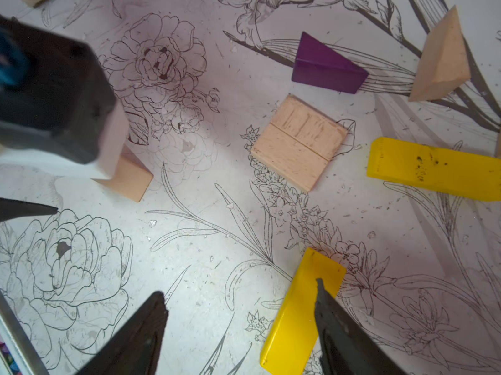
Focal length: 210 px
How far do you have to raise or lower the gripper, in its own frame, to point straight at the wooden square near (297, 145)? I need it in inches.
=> up: 1.4in
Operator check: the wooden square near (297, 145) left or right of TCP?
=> right
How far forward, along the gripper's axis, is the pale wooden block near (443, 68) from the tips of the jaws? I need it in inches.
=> ~4.6in
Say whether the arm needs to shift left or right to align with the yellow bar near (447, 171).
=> right
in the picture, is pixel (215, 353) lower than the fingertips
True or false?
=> true
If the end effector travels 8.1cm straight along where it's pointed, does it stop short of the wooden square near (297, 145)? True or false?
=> true
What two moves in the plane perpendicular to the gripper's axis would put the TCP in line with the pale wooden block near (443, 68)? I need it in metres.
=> right: 0.153m, up: 0.089m
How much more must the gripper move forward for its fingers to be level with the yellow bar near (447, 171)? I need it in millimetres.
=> ~89mm
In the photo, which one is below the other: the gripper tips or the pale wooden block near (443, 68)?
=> the gripper tips
